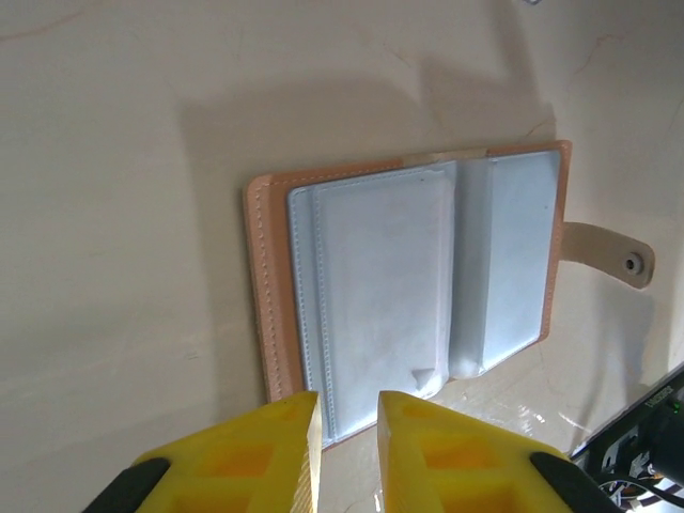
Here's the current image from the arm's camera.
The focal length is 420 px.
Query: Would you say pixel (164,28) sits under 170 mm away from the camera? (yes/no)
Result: yes
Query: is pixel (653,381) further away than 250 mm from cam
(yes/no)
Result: yes
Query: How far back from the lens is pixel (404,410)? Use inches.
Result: 3.1 in
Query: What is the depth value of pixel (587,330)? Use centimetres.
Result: 26.3 cm
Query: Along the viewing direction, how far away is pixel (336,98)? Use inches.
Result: 5.1 in
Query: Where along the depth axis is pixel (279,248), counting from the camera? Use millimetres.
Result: 125 mm
